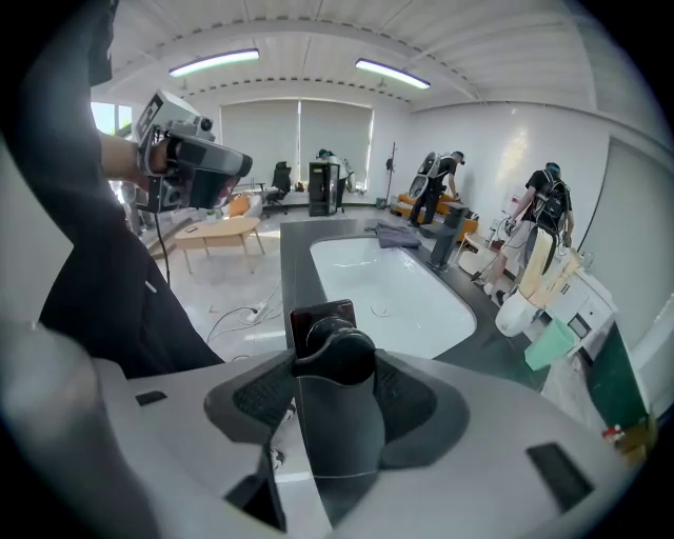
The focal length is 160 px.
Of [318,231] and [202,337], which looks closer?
[318,231]

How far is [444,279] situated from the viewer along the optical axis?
37.0 centimetres

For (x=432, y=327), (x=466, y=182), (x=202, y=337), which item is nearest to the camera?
(x=432, y=327)

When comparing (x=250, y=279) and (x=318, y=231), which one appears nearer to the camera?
(x=318, y=231)

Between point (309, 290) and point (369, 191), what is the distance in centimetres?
390.5

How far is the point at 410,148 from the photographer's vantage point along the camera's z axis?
10.374 ft

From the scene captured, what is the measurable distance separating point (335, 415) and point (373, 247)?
0.49m

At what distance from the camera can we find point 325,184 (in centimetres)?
271.9

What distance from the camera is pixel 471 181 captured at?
6.843 feet

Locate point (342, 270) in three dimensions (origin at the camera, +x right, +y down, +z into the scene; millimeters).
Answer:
(17, 1, 526)

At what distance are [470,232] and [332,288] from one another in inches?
116.47

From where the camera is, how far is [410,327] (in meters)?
0.39

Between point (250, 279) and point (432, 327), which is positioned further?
point (250, 279)

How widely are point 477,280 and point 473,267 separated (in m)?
0.18

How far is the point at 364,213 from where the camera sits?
11.349ft

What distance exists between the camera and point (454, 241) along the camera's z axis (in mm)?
365

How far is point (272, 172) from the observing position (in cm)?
281.7

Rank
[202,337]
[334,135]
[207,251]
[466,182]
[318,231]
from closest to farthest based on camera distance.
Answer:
[318,231], [202,337], [207,251], [466,182], [334,135]

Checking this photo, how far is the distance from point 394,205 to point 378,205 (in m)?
0.39

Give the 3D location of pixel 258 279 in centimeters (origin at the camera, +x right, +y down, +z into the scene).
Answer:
(-75.0, 9.4, 141.7)

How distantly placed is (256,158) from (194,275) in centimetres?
259.2

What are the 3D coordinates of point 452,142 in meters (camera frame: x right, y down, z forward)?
(2.209, -2.449, 2.169)

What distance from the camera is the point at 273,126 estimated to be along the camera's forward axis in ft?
7.72
